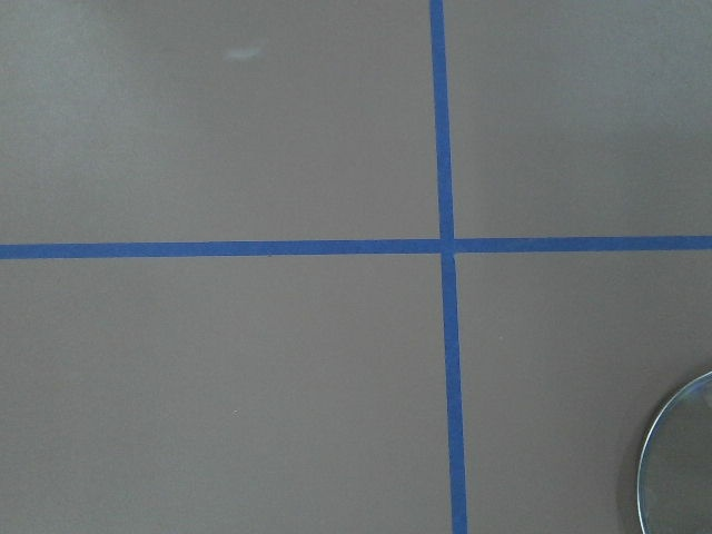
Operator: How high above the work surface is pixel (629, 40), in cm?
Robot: 0.0 centimetres
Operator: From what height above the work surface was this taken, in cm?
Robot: 35.3 centimetres
